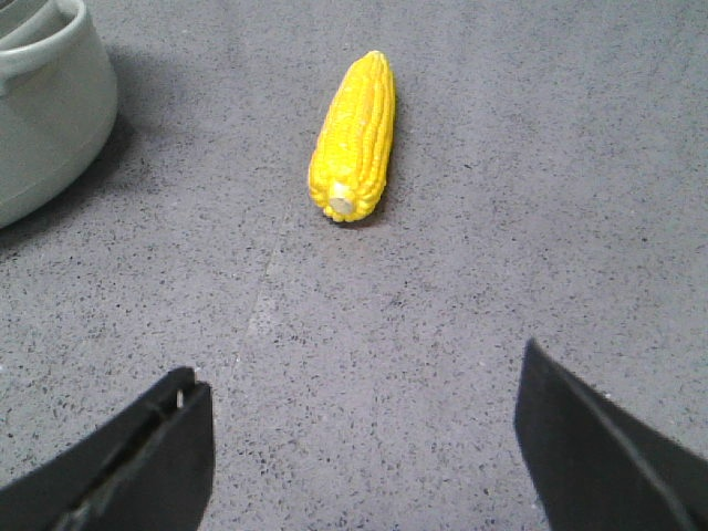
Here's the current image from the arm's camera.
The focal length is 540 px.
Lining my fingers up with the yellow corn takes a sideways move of 0.5cm to the left.
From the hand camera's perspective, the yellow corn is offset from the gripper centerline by 0.7cm up.
